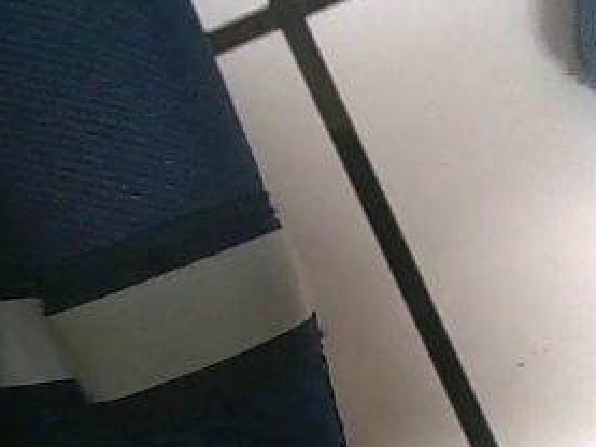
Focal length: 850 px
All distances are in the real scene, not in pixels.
- Euclidean point (508, 362)–point (306, 65): 0.055 metres
- distance point (500, 385) to point (528, 237): 0.023 metres
- point (528, 237) depth (from camera): 0.130 metres
- point (532, 160) camera distance: 0.131 metres
- direct distance point (532, 160)–point (220, 243): 0.058 metres
- point (508, 362) distance from lens: 0.129 metres
